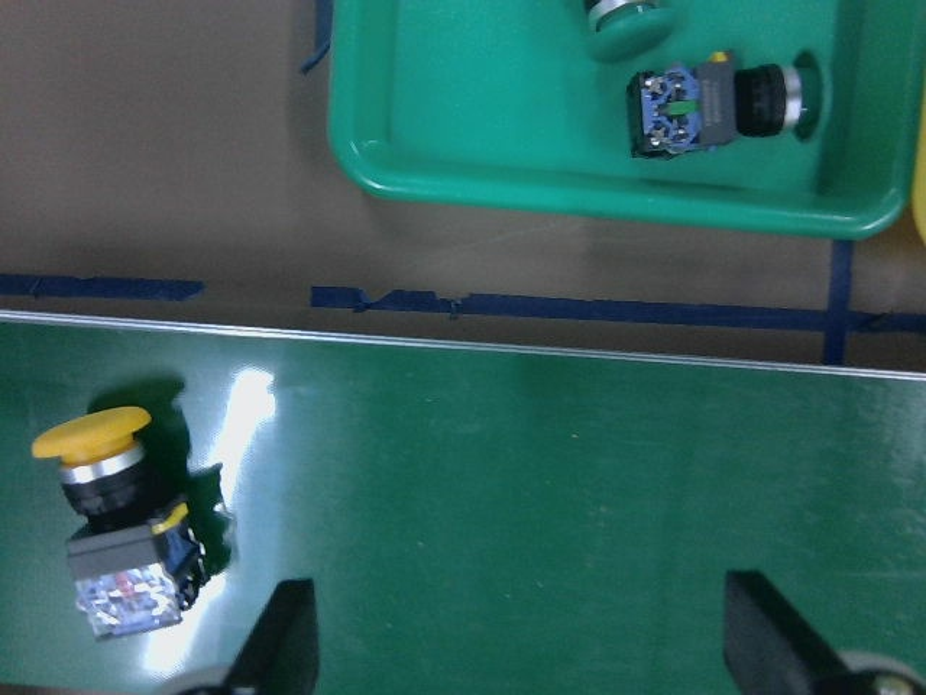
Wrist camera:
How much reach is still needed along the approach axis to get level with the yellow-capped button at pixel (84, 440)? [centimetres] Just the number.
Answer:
7.9
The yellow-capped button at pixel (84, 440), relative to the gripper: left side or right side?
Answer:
left
